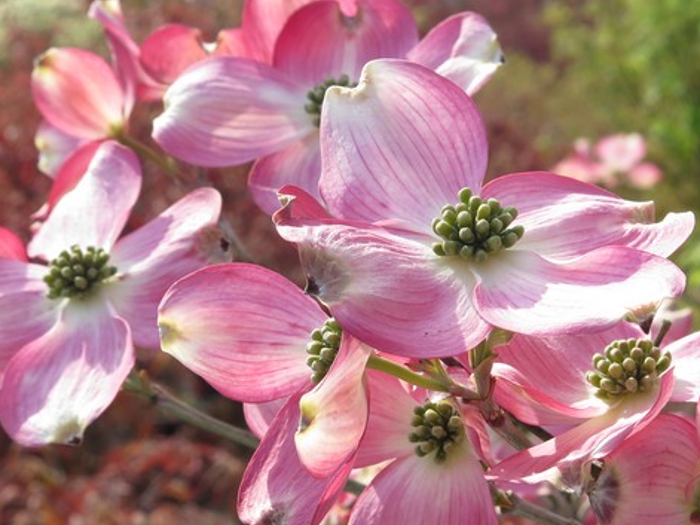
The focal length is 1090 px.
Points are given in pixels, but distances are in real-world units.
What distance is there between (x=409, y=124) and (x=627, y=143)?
1767 millimetres

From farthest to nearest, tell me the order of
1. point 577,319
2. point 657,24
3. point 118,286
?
point 657,24, point 118,286, point 577,319

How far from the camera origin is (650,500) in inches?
13.8

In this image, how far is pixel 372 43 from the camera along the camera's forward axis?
1.66 feet

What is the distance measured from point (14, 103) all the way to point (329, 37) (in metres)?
2.90

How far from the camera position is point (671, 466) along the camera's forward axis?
357 mm

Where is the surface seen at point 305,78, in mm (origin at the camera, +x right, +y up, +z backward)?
(-20, 84, -504)

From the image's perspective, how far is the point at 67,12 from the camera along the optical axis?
7202 millimetres

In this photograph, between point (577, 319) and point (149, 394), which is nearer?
point (577, 319)

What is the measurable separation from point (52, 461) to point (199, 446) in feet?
0.91

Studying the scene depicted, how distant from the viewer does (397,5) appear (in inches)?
19.9

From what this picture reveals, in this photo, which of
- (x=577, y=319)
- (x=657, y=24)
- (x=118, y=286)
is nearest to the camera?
(x=577, y=319)

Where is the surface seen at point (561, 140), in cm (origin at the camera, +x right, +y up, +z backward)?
(99, 57, -508)

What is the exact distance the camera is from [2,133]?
8.98 ft

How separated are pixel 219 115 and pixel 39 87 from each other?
12 cm

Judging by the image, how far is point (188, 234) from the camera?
465 mm

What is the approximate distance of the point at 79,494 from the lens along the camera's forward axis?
5.50 feet

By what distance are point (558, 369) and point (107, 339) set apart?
192 millimetres

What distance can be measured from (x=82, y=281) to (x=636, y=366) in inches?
9.6

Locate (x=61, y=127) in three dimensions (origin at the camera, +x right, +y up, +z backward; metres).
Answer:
(-0.14, 0.07, -0.57)

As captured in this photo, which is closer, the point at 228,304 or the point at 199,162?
the point at 228,304

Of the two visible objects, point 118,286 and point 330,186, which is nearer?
point 330,186

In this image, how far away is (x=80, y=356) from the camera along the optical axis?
46 centimetres
